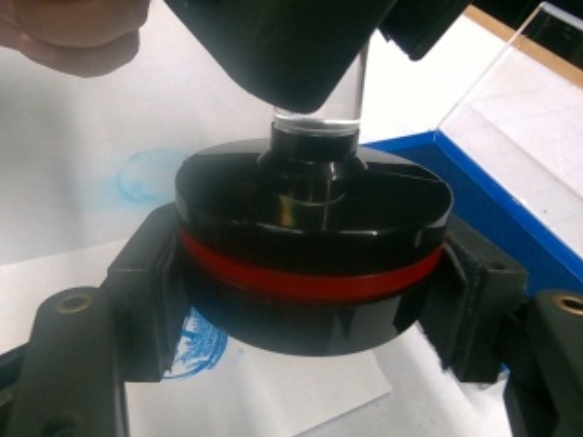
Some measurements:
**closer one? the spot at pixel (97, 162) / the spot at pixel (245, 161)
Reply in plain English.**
For the spot at pixel (97, 162) versus the spot at pixel (245, 161), closer to the camera is the spot at pixel (245, 161).

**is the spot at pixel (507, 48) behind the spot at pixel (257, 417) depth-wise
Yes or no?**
yes

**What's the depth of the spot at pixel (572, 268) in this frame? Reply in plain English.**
The photo places the spot at pixel (572, 268) at a depth of 19.7 cm.

